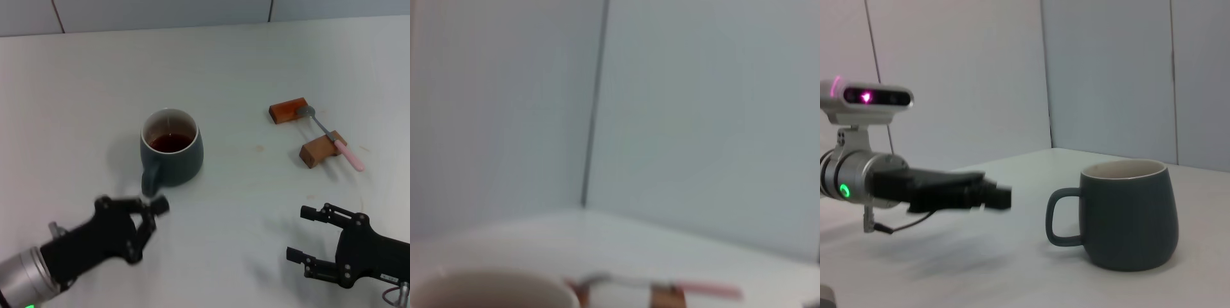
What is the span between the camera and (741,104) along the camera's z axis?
0.815m

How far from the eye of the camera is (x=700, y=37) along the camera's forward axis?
849 millimetres

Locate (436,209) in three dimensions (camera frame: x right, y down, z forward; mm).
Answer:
(-208, 65, 606)

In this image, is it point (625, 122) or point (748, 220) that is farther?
point (625, 122)

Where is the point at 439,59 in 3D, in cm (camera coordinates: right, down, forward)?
(-19.5, -10.5, 57.5)

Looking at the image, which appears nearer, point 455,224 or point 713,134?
point 455,224

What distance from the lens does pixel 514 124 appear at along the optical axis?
0.705 metres

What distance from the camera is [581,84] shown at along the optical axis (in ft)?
2.731

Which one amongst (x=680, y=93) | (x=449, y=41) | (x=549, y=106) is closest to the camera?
(x=449, y=41)

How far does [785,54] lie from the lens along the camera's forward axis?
2.573 ft

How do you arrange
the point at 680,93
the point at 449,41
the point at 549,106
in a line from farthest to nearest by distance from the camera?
1. the point at 680,93
2. the point at 549,106
3. the point at 449,41

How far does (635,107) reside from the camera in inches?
35.66

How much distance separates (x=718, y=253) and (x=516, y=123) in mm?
358

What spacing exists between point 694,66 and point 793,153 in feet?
0.704

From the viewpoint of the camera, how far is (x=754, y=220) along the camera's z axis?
80.3cm

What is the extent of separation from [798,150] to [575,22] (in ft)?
1.289

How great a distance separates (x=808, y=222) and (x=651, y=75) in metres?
0.351

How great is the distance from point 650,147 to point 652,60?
15.2cm

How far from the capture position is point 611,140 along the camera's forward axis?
0.927 meters

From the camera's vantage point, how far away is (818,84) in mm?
761

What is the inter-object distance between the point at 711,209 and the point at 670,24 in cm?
32.1

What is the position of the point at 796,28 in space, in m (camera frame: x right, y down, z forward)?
(0.277, -0.192, 0.776)

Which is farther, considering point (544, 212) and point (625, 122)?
point (625, 122)
